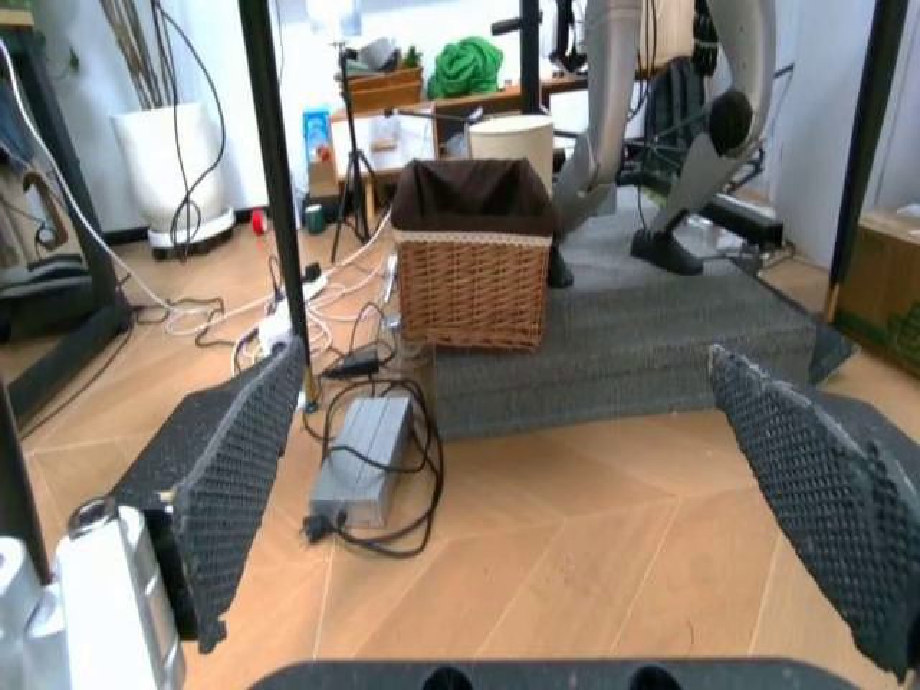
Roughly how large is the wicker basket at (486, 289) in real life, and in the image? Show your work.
Actual size ≈ 29.3 cm
Edge pixels: (398, 285), (544, 293)
Size in the image = √((544 - 398)² + (293 - 285)²) = 146 px
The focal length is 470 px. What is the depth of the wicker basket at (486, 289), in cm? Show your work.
Distance from the camera = focal length × actual size / size in the image = 470 × 29.3 / 146 = 94.3 cm
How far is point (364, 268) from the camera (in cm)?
180.0
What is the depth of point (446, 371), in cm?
94.5
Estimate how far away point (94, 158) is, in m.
2.426
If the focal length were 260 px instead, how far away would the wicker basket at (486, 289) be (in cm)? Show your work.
Distance from the camera = focal length × actual size / size in the image = 260 × 29.3 / 146 = 52.2 cm
